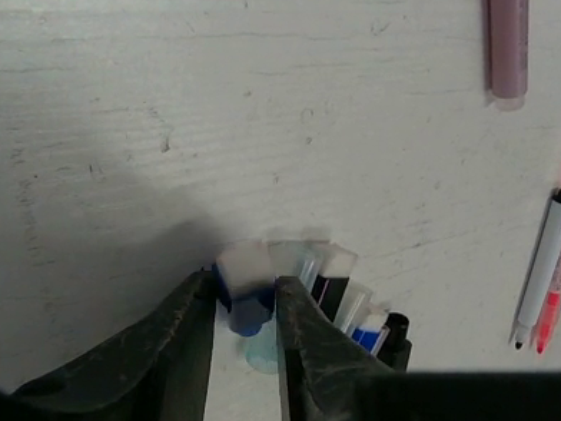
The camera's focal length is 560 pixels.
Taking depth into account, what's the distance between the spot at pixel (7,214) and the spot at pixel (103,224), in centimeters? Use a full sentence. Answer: From the spot at pixel (7,214) to the spot at pixel (103,224) it is 2.1 centimeters.
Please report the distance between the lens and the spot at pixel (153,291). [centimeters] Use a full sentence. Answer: The range from the camera to the spot at pixel (153,291) is 14.2 centimeters.
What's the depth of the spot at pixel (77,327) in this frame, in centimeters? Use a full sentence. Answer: The spot at pixel (77,327) has a depth from the camera of 13.2 centimeters.
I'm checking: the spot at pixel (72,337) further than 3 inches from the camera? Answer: Yes
